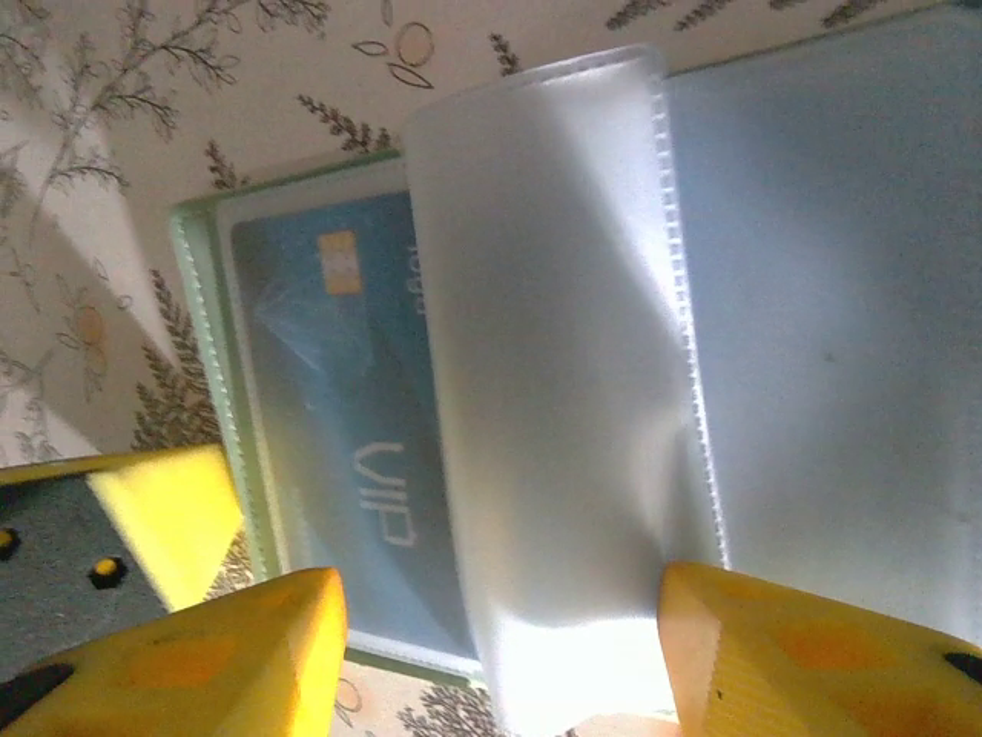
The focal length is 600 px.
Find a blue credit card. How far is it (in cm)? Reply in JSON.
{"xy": [329, 275], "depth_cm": 11.5}
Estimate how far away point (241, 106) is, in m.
0.125
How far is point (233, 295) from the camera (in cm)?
13.2
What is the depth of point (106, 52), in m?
0.142
